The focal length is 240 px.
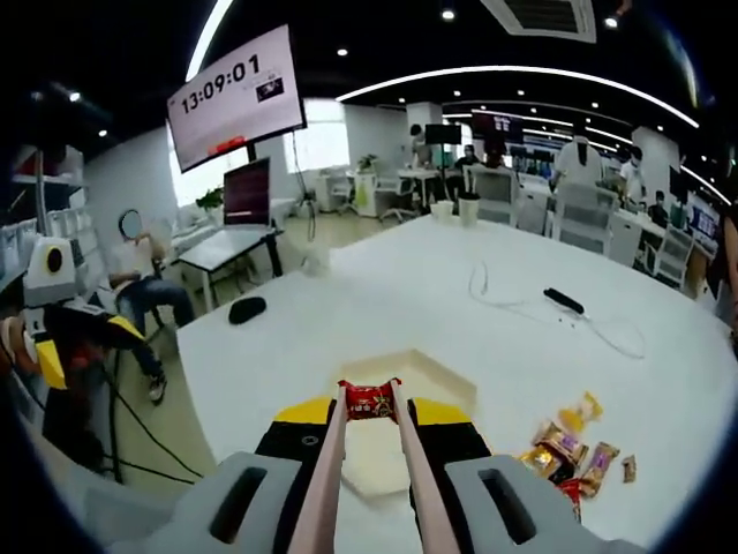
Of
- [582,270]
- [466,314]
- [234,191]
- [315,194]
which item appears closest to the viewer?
[466,314]

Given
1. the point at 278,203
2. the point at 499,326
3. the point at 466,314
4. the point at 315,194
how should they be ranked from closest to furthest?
the point at 499,326, the point at 466,314, the point at 278,203, the point at 315,194

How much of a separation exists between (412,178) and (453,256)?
10.605ft

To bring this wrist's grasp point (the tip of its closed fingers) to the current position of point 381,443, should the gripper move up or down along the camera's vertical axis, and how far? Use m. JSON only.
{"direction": "down", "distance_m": 0.137}

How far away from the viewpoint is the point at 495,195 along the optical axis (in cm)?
172.3

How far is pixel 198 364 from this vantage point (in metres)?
0.379

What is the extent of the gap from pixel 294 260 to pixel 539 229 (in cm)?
275.2

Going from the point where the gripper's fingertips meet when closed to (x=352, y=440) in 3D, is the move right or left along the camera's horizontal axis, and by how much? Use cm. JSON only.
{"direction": "left", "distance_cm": 3.7}

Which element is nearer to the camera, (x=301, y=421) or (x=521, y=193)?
(x=301, y=421)

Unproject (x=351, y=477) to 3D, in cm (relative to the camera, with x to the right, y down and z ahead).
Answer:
(-2.5, 21.7, 21.5)

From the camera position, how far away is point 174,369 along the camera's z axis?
1338 mm

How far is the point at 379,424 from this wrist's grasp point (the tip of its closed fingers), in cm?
19.4

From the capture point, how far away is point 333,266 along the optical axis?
71.2cm

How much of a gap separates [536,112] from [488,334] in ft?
21.882

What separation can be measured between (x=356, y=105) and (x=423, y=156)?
2396mm

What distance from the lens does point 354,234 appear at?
335.9 centimetres

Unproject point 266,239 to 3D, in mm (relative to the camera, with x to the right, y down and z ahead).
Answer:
(-335, -148, 710)

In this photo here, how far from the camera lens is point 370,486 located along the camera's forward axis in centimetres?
20.4

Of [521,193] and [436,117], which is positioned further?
[436,117]

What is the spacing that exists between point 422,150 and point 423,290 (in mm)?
4137

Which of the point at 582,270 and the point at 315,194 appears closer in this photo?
the point at 582,270

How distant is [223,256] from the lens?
615 mm

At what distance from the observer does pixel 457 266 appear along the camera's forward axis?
65.1cm

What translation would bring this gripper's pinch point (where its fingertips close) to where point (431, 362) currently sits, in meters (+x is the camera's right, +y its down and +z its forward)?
(0.073, 0.054, 0.204)

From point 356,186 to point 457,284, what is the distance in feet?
12.393

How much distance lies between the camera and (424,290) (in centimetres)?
55.8

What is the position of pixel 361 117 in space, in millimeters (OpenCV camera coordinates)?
(-275, -3972, 4735)
